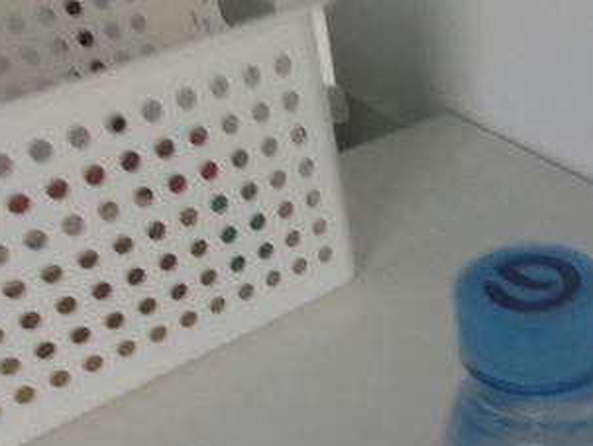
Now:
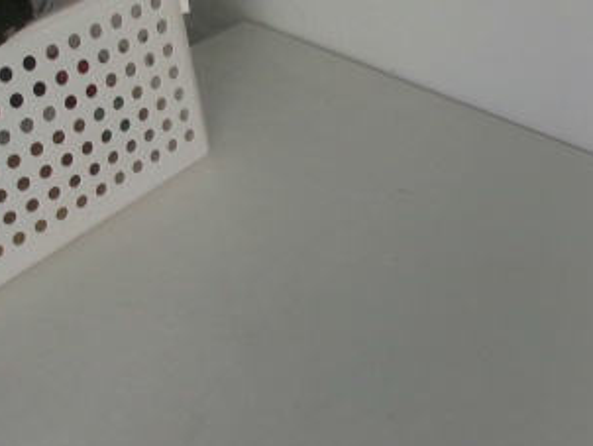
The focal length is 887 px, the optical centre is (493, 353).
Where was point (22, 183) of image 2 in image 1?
[64, 304]
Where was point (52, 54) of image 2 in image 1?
[117, 129]
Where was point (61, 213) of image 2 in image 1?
[124, 346]
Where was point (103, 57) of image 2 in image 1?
[199, 141]
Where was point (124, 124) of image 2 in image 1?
[228, 233]
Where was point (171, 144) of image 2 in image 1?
[298, 265]
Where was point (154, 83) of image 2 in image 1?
[276, 181]
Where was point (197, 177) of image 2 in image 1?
[333, 308]
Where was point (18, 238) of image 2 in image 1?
[55, 377]
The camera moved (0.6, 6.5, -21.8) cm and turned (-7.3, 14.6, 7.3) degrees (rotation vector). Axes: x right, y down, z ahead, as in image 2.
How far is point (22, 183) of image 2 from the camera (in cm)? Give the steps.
In image 1: (64, 304)
Lens distortion: small
With the camera's turn undone = (64, 304) rotated by (7.3, -14.6, -7.3) degrees = (-282, 252)
Parallax in x = -282 - 22 = -304 px
Pixels from centre = -282 - 493 = -775 px
Depth = (focal length * move right - pixels from centre * move ahead) / parallax = (887 * 0.6 - (-775) * (-21.8)) / (-304) = (532.2 - 16895) / (-304) = -16362.8 / (-304) = 53.8 cm
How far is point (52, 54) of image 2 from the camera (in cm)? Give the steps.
In image 1: (117, 129)
Lens distortion: small
With the camera's turn undone = (117, 129) rotated by (7.3, -14.6, -7.3) degrees = (-256, 31)
Parallax in x = -256 - 52 = -308 px
Pixels from centre = -256 - 493 = -749 px
Depth = (focal length * move right - pixels from centre * move ahead) / parallax = (887 * 0.6 - (-749) * (-21.8)) / (-308) = (532.2 - 16328.2) / (-308) = -15796 / (-308) = 51.3 cm
